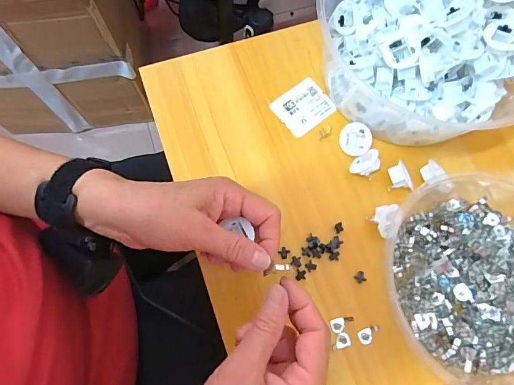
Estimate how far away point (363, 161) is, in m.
0.356
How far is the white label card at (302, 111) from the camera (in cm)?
40.0
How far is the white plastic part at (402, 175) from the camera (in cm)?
36.5
